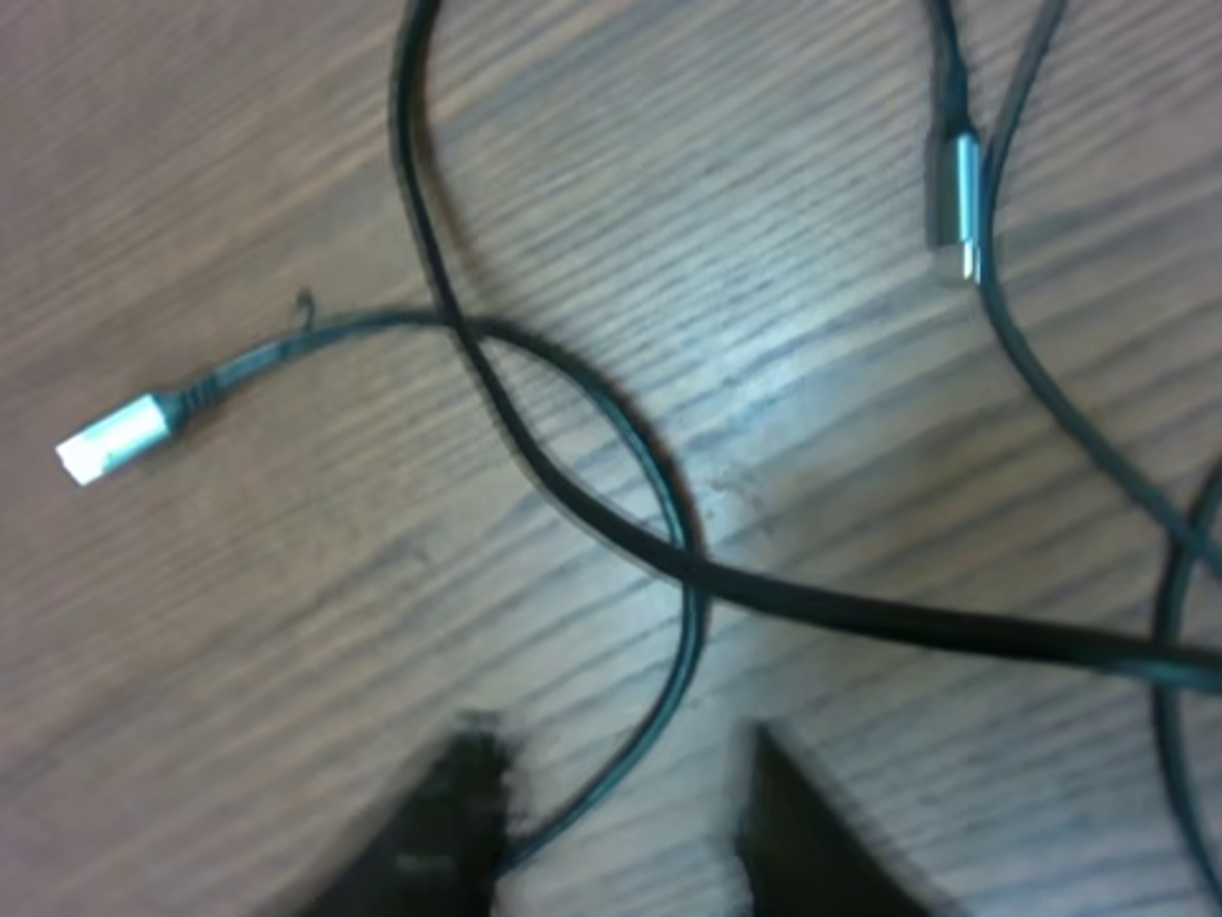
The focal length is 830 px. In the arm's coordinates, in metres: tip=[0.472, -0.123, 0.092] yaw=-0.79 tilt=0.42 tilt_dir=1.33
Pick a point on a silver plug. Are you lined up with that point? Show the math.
Silver plug: pixel (110, 444)
Going straight down, the gripper lands at: (733, 576)
Offset right in the image ≈ -0.168 m
Offset up in the image ≈ 0.028 m
Image right, in the arm's axes = (cos(yaw), sin(yaw)) = (cos(-0.79), sin(-0.79)) = (0.704, -0.710)
Image up, in the arm's axes = (-sin(yaw), cos(yaw)) = (0.710, 0.704)
Move = offset right × image right + offset up × image up = -0.168 × (0.704, -0.710) + 0.028 × (0.710, 0.704) = (-0.098, 0.139) m
Goal = tip + move = (0.472, -0.123) + (-0.098, 0.139) = (0.374, 0.016) m
Length of the move = √((-0.098)² + 0.139²) = 0.170 m
Lined up (within 0.02 m)? 0.170 ≥ 0.02, so no
